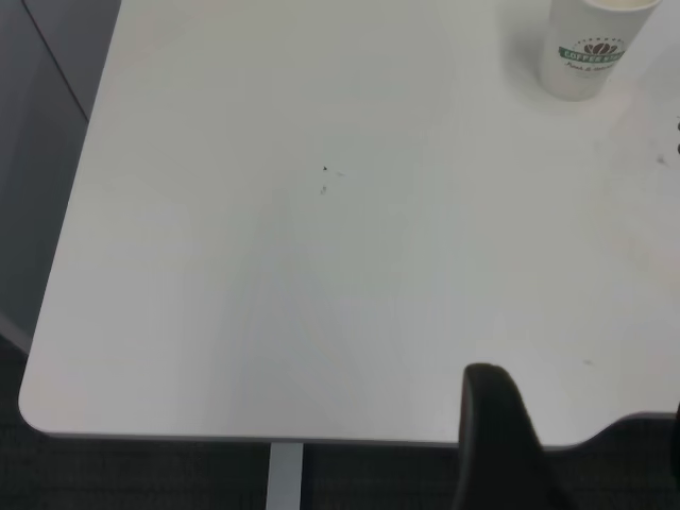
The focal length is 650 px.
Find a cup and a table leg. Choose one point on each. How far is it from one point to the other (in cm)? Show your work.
Cup: at (591, 32), depth: about 51.9 cm
Table leg: at (284, 480), depth: about 117.4 cm
Gap across the image: about 65.1 cm
Depth gap = 117.4 - 51.9 = 65.5 cm
Total distance = sqrt(gap across the image^2 + depth gap^2) = sqrt(65.1^2 + 65.5^2) = 92.3 cm
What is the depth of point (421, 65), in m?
0.619
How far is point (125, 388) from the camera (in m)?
0.487
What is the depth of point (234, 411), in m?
0.478
